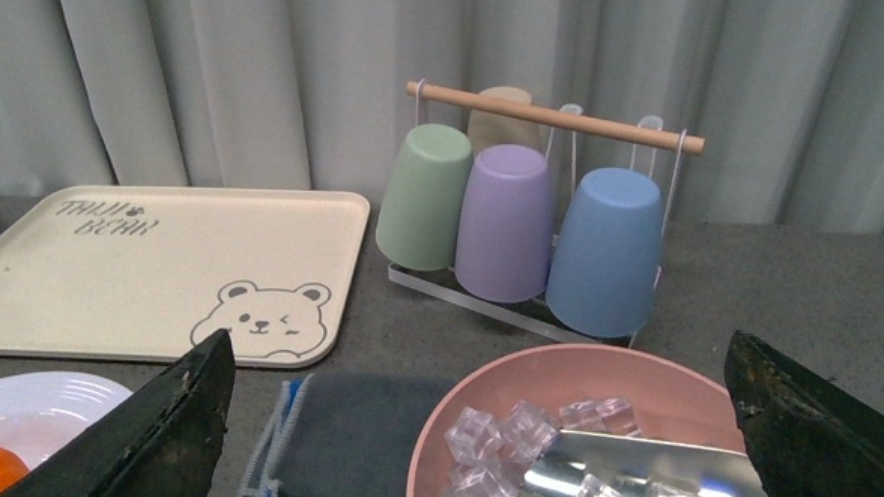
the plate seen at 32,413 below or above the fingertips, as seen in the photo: below
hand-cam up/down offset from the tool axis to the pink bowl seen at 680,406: down 0.201 metres
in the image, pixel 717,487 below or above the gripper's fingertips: below
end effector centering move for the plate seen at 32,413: left 0.283 metres, down 0.265 metres
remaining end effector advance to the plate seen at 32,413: 0.215 metres
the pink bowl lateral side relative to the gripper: right
